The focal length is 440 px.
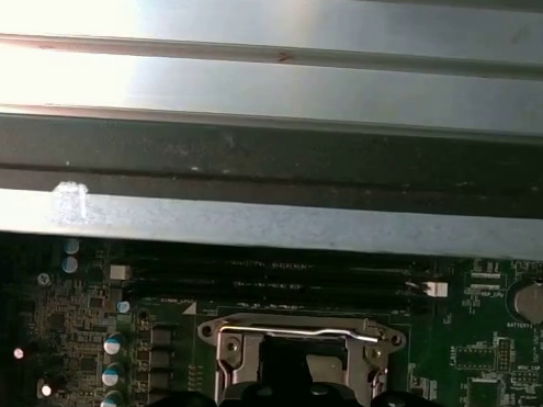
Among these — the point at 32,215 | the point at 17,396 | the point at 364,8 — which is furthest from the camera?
the point at 364,8

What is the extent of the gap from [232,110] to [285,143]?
7.16 inches

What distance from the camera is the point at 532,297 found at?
0.217 meters

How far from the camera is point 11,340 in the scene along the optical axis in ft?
0.682

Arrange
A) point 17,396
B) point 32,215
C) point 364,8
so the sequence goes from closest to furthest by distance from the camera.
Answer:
point 32,215 → point 17,396 → point 364,8

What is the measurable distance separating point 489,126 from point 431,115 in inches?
1.29

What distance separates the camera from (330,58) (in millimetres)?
247

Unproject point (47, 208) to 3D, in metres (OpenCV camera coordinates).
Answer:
(-0.035, 0.001, 0.067)

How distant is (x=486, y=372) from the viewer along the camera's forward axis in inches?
8.73

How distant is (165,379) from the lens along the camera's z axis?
0.207 metres

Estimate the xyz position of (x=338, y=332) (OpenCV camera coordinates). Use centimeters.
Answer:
(3.2, 6.3, 21.4)

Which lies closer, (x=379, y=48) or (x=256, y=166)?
(x=256, y=166)

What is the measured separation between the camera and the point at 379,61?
0.813 feet

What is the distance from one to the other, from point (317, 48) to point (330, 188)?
19.8cm

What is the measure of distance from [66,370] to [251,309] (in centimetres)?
9.6

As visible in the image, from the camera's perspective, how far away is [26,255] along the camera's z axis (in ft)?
0.691

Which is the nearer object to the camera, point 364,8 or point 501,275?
point 501,275

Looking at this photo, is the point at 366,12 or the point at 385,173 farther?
the point at 366,12

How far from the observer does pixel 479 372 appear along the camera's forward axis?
0.727ft

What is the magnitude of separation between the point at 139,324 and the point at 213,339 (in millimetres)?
37

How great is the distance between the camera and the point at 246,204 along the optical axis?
6.8 cm

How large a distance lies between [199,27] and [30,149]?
199 mm

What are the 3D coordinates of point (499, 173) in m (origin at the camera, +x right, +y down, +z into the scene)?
(0.036, -0.005, 0.069)
